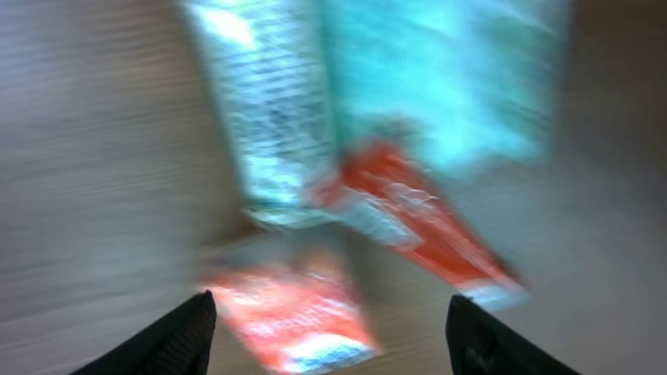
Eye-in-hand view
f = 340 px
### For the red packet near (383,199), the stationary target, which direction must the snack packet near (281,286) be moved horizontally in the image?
right

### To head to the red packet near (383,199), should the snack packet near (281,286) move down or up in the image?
up

